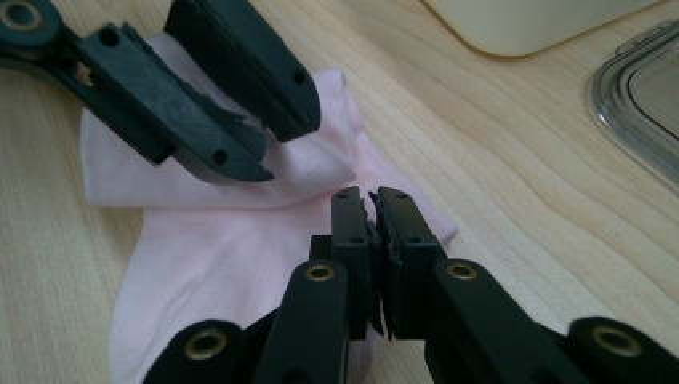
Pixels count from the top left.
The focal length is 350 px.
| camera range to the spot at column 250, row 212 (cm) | 12.1 |
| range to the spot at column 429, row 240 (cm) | 6.4 |
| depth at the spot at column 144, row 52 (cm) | 6.3 |
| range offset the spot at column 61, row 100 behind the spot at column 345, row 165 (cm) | 3.8 |
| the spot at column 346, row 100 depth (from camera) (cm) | 14.4 |
